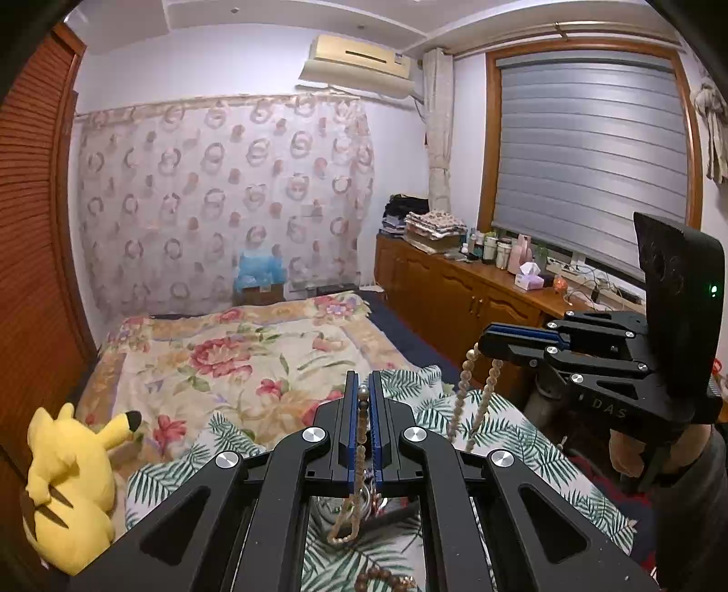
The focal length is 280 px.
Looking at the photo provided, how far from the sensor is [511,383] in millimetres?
1348

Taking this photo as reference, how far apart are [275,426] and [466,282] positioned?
50.74 inches

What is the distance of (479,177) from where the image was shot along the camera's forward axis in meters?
1.77

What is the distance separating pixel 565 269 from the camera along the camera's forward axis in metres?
1.33

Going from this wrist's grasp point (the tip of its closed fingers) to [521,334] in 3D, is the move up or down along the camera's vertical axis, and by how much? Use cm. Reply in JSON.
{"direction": "up", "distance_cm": 1.9}

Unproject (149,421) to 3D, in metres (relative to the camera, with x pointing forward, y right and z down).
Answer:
(0.628, -0.665, 0.346)

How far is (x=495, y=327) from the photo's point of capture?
0.17m

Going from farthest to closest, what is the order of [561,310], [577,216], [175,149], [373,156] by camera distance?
[373,156]
[175,149]
[577,216]
[561,310]

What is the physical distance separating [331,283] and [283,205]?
742 millimetres

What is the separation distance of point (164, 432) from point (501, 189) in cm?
226.8

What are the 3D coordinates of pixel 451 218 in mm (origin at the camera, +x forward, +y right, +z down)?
(1874, 630, -658)

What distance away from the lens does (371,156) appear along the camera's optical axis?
2001mm

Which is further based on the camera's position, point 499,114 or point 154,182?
point 499,114

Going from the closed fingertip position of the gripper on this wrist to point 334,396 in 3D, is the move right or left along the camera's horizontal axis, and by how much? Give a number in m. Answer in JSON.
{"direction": "left", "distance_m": 0.095}

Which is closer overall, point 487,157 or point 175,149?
point 175,149

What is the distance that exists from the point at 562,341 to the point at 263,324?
128.6cm

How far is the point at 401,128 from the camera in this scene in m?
2.02

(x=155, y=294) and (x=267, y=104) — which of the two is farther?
(x=155, y=294)

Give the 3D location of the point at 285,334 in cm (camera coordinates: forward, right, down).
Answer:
(121.2, -34.9, 10.9)

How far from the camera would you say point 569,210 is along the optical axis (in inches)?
50.30

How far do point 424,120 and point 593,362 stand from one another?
2.63 metres

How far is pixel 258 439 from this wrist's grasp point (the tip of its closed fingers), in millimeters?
706

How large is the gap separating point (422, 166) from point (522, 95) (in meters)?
1.13

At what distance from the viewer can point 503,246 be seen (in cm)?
157.9

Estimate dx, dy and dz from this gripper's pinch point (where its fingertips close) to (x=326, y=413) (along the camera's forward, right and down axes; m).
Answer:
(-0.038, -0.013, 0.001)

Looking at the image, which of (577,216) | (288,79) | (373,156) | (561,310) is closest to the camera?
(561,310)

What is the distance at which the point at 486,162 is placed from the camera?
5.464 ft
